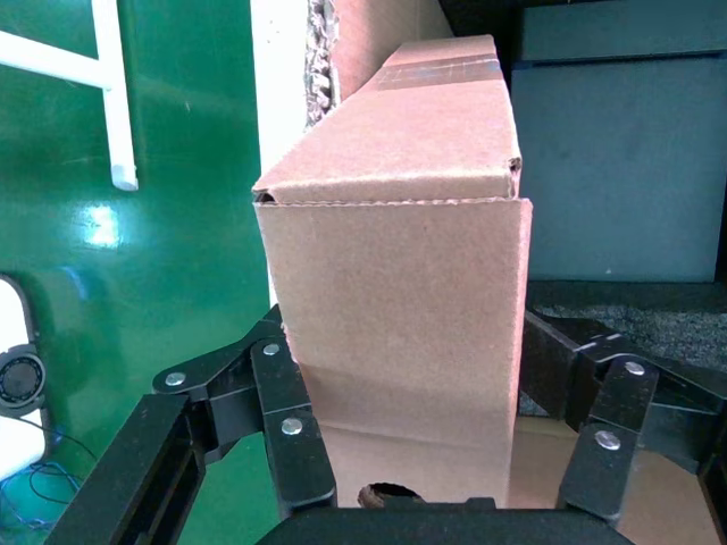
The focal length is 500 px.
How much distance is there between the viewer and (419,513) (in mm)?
73

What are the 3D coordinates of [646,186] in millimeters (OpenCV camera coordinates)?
(221, -67, 374)

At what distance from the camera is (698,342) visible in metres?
0.269

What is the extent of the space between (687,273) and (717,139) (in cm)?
10.2

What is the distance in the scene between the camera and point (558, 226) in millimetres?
404

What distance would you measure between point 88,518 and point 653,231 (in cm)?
41.1

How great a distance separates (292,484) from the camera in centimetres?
8.5

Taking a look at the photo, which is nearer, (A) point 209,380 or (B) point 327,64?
(A) point 209,380

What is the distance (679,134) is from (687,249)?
0.288 feet

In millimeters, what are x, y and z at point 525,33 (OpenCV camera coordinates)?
(123, -181, 370)

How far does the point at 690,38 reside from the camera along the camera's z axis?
0.335 m

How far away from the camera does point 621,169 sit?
37.7 cm

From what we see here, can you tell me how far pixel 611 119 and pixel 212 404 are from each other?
372 millimetres

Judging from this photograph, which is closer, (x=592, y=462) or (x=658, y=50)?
(x=592, y=462)

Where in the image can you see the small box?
(402, 284)

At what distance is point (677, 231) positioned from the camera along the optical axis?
37.2 cm

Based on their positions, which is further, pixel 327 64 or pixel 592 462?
pixel 327 64

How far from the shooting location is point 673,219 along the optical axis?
1.221 feet
